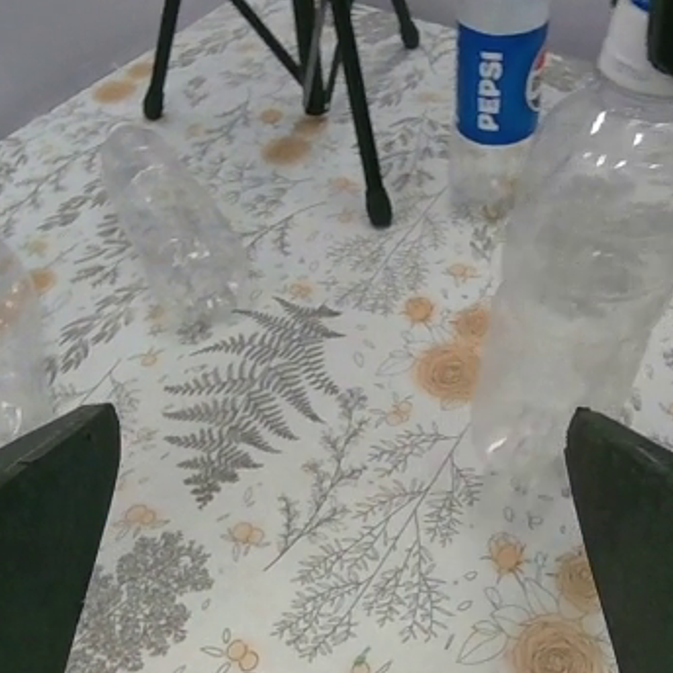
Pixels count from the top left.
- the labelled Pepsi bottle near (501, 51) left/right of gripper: right
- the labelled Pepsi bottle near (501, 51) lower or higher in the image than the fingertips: higher
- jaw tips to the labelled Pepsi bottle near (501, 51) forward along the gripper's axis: 335 mm
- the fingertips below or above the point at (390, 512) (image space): above
